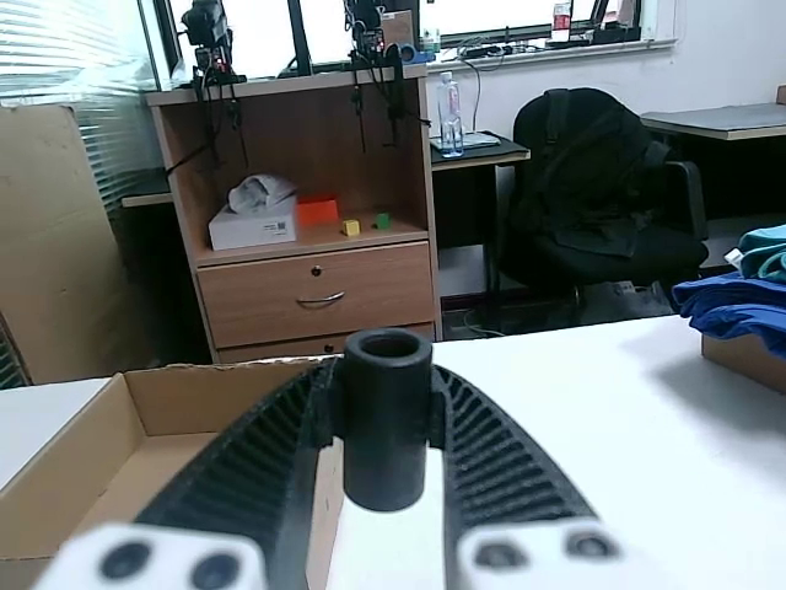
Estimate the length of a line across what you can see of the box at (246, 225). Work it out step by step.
Real size ≈ 15.3 cm
Edge pixels: (209, 231), (294, 219)
Size in pixels = √((294 - 209)² + (231 - 219)²) = 86 px
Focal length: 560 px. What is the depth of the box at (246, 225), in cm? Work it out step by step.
Distance = focal length · real size / size in pixels = 560 · 15.3 / 86 = 99.6 cm
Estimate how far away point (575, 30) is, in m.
1.51
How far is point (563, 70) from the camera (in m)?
1.52
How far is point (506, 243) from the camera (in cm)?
148.8
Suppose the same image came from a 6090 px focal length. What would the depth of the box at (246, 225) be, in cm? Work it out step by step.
Distance = focal length · real size / size in pixels = 6090 · 15.3 / 86 = 1083.5 cm
